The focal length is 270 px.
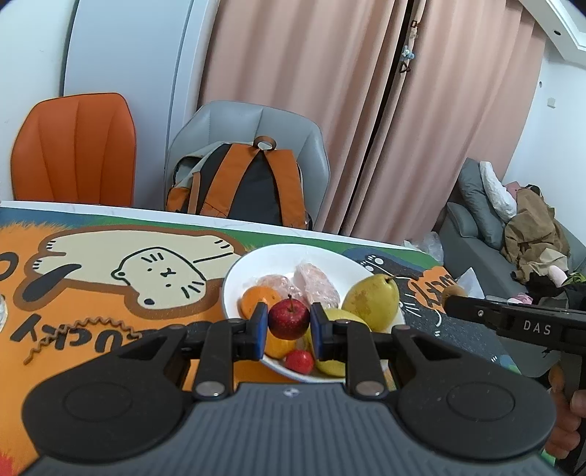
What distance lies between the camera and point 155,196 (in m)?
0.972

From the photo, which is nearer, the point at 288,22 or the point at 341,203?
the point at 288,22

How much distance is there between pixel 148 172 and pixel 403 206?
1.604 metres

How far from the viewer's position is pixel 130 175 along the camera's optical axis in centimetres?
77.8

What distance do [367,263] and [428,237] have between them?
1.776 m

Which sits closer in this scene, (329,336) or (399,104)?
(329,336)

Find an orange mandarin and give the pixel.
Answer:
(256, 298)

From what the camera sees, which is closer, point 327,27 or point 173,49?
point 173,49

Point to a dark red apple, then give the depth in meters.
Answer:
(288,317), 0.131 meters

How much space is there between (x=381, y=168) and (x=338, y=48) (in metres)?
0.768

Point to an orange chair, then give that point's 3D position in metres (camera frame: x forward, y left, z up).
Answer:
[73, 150], at (0.674, 0.745, 0.319)

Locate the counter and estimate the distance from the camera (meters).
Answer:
(110, 278), 0.279 meters

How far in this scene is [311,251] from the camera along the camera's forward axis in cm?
37.0

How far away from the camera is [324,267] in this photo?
0.366 metres

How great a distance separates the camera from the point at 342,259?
369mm

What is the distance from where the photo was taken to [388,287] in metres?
0.256

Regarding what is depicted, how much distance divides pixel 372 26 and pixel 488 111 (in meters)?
1.119

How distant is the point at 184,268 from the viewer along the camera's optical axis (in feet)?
1.087

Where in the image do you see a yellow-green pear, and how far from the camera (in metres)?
(372, 298), 0.257 metres

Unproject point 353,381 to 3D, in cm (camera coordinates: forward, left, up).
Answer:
(6.3, -1.6, -3.6)

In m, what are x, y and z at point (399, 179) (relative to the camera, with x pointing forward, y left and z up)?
(1.648, -0.712, 0.416)

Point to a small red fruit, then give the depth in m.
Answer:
(299, 361), 0.222 m

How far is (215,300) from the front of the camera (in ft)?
0.998
